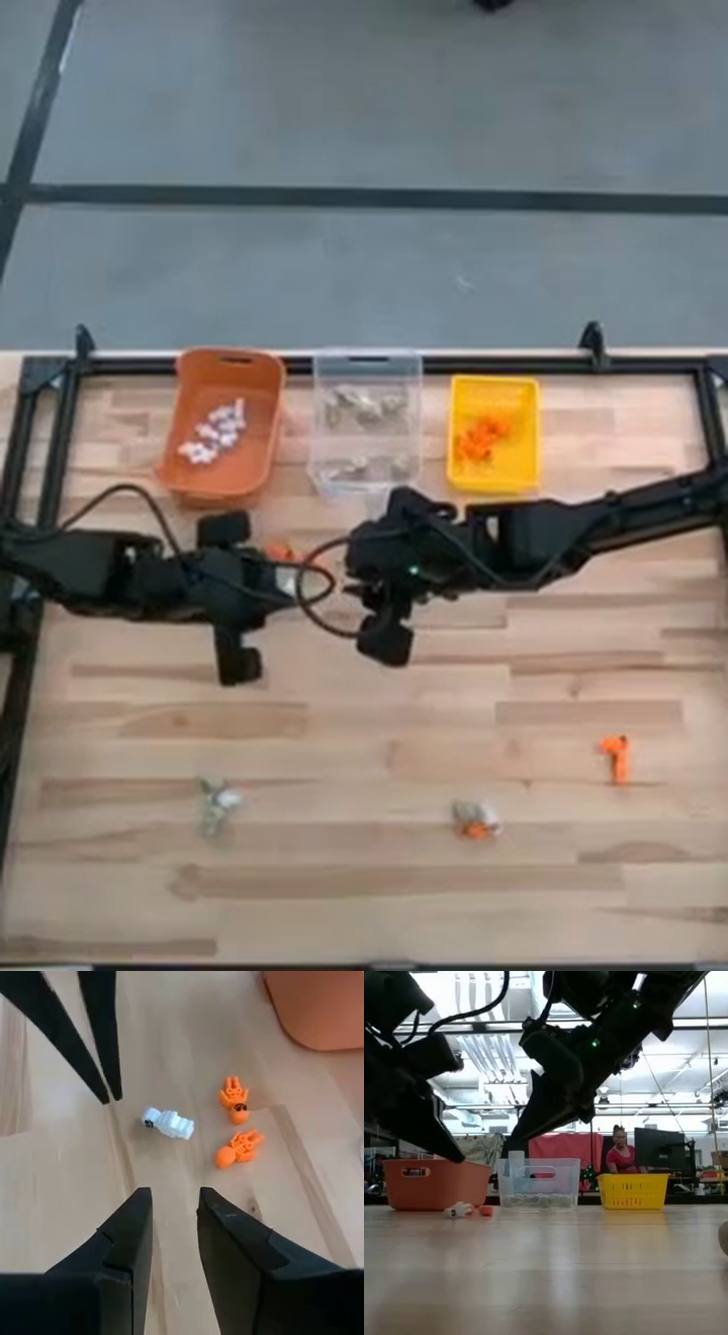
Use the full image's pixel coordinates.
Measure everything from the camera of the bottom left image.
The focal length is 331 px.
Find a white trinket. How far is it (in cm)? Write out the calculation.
Location: (169, 1123)
Edges: (145, 1111), (192, 1133)
Size in pixels = √((192 − 145)² + (1133 − 1111)²) = 52 px
Real size ≈ 3.4 cm
Distance = focal length × real size ÷ size in pixels = 331 × 3.4 ÷ 52 = 21.6 cm
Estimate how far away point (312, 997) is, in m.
0.212
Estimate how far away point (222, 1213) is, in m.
0.085
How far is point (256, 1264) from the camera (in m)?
0.063
